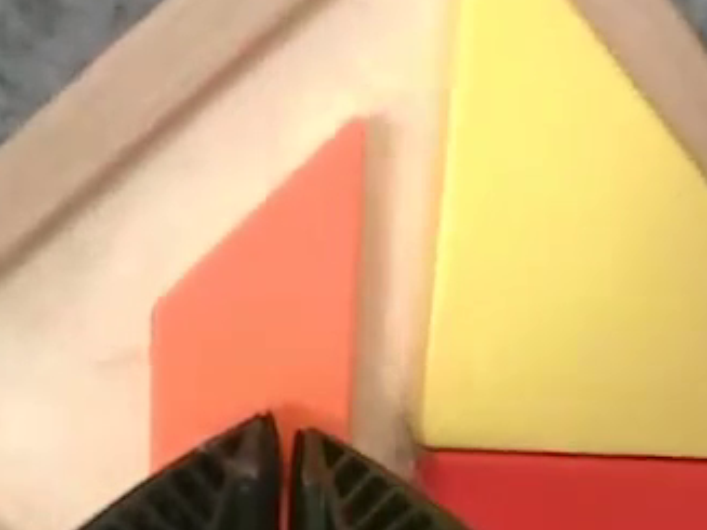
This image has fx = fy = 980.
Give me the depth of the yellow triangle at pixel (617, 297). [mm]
130 mm.
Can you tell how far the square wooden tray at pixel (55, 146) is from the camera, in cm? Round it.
12 cm.
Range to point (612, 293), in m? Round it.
0.13 m.
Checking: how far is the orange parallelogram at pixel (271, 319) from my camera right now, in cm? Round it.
13 cm.
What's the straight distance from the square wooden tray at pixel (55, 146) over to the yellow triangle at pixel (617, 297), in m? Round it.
0.07 m.
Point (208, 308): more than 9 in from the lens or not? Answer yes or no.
No.
